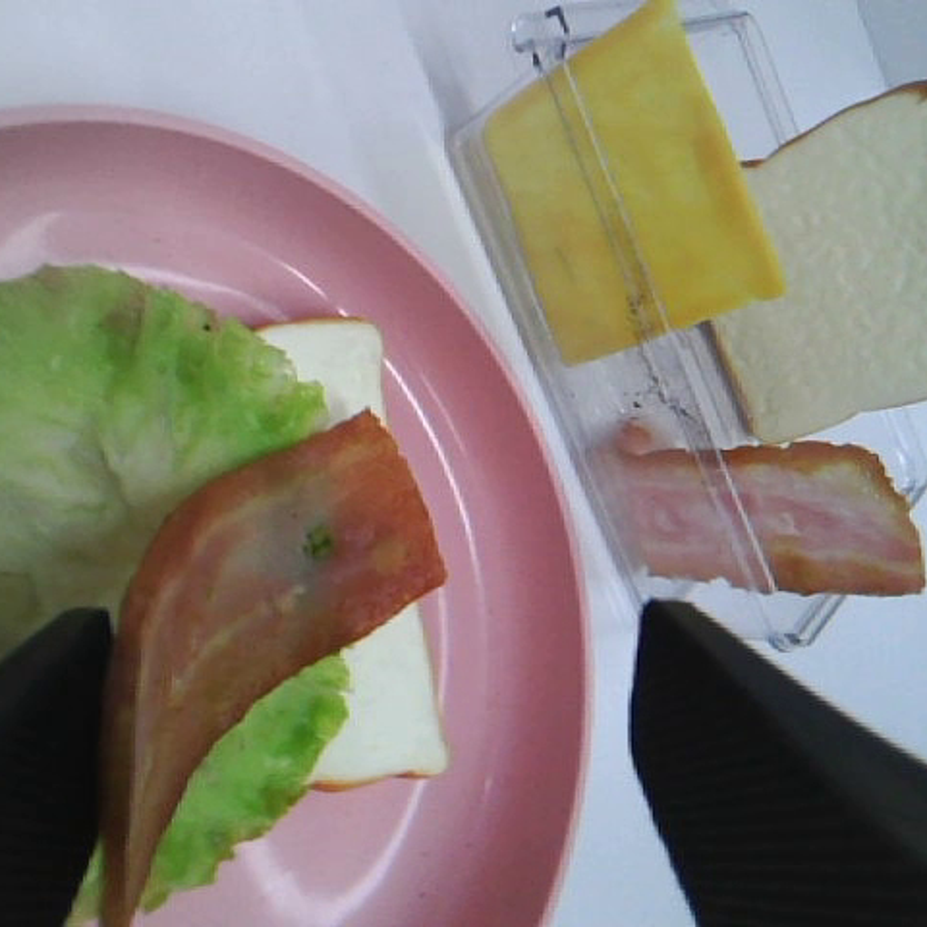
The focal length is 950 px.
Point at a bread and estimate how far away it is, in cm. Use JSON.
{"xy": [875, 203], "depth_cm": 31.8}
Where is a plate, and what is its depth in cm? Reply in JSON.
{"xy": [180, 203], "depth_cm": 21.0}
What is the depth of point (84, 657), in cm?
10.6
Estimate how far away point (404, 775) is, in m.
0.217
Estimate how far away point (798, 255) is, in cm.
33.8
